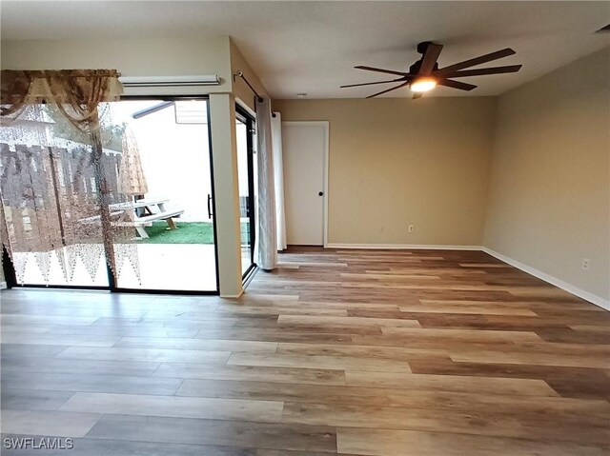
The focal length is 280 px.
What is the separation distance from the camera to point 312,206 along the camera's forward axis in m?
5.01

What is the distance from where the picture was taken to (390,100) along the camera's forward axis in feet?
14.9

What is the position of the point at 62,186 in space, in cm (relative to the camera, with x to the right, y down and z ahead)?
(-232, -40, 264)

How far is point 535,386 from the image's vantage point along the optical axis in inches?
66.8

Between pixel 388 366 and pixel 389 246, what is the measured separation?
330cm

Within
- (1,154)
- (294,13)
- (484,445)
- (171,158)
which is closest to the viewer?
(484,445)

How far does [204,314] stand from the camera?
2.58 m

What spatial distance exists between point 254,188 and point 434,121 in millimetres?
3186

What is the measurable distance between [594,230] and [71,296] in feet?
18.3

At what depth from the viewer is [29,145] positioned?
8.41 ft

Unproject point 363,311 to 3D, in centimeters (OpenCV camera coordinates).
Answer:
(56, 80, 263)

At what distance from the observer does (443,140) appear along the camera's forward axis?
4.60 m

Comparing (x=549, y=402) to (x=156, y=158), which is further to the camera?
(x=156, y=158)

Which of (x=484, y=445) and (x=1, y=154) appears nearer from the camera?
(x=484, y=445)

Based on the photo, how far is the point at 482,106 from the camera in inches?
177

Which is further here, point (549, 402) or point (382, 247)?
point (382, 247)

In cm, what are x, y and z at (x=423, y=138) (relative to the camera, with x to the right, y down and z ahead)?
(199, -150, 461)

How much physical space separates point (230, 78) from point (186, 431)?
106 inches

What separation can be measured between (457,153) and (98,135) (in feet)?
16.2

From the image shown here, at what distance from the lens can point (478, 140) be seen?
456cm

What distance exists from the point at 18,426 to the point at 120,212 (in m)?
1.80

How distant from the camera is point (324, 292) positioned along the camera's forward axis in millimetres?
3066

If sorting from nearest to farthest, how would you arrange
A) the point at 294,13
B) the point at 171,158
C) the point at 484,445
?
the point at 484,445
the point at 294,13
the point at 171,158
